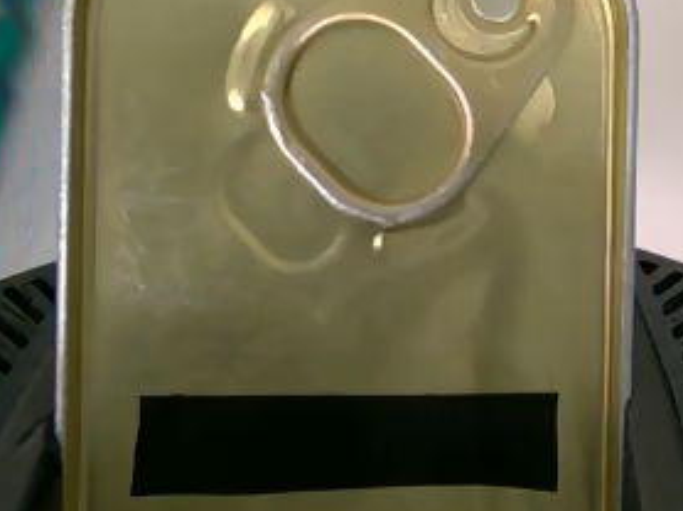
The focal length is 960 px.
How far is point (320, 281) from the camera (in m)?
0.094
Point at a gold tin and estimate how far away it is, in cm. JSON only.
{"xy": [345, 237], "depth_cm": 9.4}
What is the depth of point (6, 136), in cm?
30.9
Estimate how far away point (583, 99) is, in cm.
9.6
